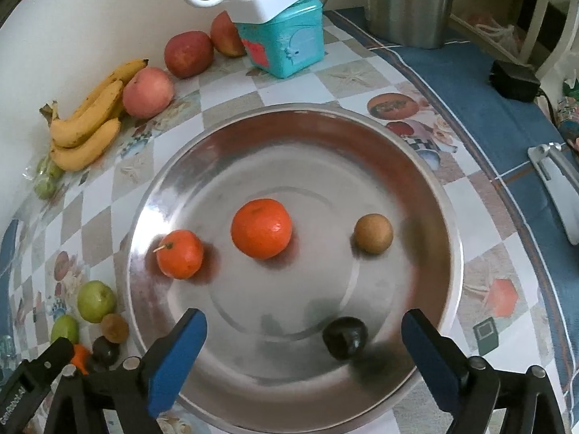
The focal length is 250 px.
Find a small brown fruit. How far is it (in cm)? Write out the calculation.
Pixel: (374, 231)
Endpoints: (367, 252), (380, 214)
Size in the image = sqrt((380 - 367)^2 + (252 - 214)^2) = 40 px
Physical size ≈ 2.5 cm
Distance = focal length * physical size / size in the image = 250 * 2.5 / 40 = 15.6 cm
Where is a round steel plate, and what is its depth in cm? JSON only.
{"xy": [264, 377], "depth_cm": 14.6}
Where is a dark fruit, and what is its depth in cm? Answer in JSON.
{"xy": [344, 337], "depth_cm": 13.0}
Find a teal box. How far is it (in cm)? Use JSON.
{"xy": [284, 45], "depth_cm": 18.6}
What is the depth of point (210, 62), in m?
0.262
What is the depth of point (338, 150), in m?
0.179
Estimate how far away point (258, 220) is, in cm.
14.4
